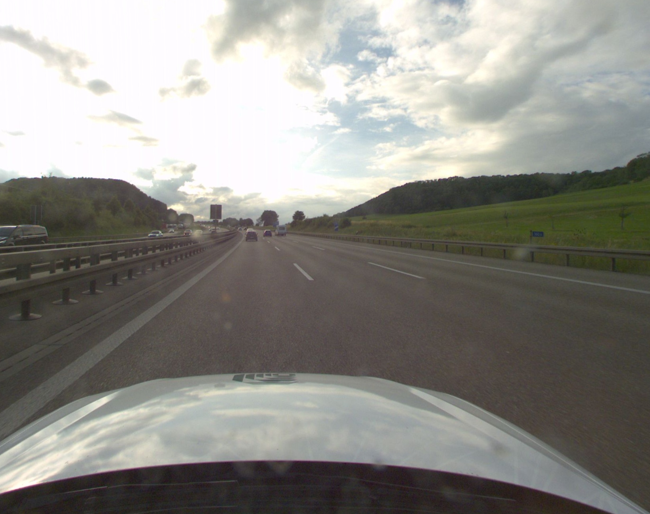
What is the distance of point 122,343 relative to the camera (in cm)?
485

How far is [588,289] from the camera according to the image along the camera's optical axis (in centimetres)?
1036

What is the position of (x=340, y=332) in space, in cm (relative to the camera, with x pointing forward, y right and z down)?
(593, 17, 109)

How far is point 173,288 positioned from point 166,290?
341mm

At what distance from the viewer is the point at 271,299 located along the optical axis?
8352mm

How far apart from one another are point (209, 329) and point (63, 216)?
53.6m

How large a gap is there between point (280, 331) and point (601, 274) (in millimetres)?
11867

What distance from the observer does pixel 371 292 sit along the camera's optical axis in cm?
945

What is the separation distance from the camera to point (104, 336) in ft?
16.6

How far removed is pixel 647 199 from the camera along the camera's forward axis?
86.4 metres

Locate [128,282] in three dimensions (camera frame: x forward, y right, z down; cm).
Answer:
(1019, -559, 73)

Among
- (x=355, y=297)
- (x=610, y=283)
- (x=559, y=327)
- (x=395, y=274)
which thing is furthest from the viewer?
(x=395, y=274)

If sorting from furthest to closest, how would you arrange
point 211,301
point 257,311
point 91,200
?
point 91,200, point 211,301, point 257,311

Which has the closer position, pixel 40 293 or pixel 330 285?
pixel 40 293

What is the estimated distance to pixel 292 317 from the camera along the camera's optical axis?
672 cm

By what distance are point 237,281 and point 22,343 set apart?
667cm

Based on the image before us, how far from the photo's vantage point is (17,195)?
4038 cm

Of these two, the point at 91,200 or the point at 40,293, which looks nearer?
the point at 40,293

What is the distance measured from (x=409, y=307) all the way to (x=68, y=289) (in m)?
6.91

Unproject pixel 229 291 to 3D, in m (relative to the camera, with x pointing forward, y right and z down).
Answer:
(9.25, -2.39, 0.85)

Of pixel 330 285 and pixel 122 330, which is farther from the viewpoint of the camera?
pixel 330 285

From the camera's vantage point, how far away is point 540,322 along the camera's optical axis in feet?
22.5

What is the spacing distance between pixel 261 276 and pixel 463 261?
388 inches
